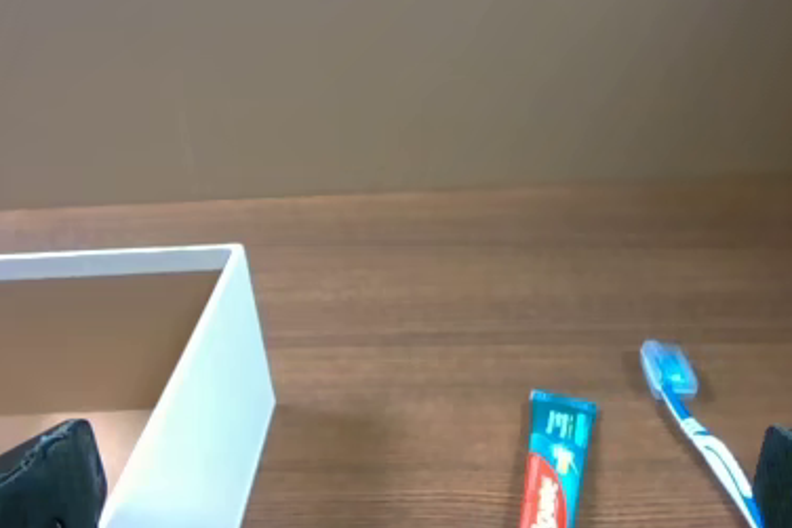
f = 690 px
Query: From the camera's view, which way should the gripper move to reach the toothpaste tube at (563, 415): left or right?
Result: Right.
Query: To hold on to the toothpaste tube at (563, 415) with a single half-width crop, which side should I cut away, right or left?
Result: Left.
